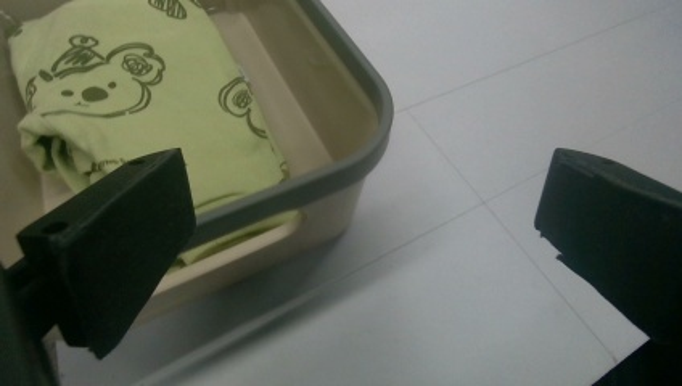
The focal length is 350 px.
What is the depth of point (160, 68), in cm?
22.8
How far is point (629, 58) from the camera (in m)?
0.31
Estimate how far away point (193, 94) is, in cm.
22.1
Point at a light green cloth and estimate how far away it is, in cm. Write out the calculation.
Position in the image: (134, 86)
Edge pixels: (28, 106), (258, 106)
Size in the image = 258 − 28 = 230 px
Real size ≈ 13.3 cm
Depth = focal length × real size / size in the image = 350 × 13.3 / 230 = 20.2 cm
